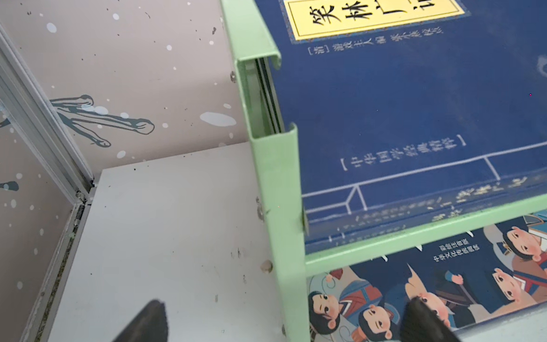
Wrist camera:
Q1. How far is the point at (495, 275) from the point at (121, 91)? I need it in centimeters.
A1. 54.0 cm

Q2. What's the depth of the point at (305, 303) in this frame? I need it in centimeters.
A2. 15.6 cm

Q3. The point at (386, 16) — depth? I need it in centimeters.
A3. 15.6 cm

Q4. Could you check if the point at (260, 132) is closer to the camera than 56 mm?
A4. No

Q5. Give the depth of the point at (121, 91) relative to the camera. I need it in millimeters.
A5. 521 mm

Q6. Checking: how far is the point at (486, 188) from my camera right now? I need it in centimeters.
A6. 11.6 cm

